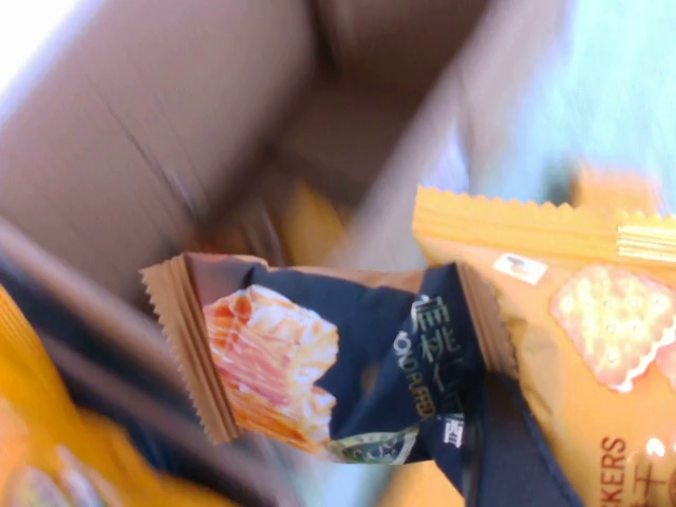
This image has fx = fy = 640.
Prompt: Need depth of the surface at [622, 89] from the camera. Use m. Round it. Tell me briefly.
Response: Relative to the camera, the surface at [622, 89] sits at a depth of 0.55 metres.

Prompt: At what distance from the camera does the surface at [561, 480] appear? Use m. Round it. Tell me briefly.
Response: The depth of the surface at [561, 480] is 0.08 metres.

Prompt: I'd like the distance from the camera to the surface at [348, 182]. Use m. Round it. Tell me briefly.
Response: The estimated depth of the surface at [348, 182] from the camera is 0.50 metres.

